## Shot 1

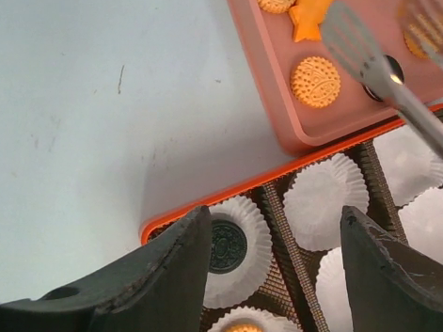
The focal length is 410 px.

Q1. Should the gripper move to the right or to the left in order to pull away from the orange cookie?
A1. left

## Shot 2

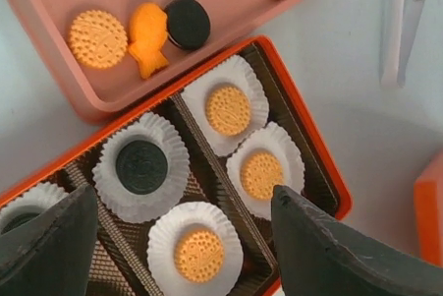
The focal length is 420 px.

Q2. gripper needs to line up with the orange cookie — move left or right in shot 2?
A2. left

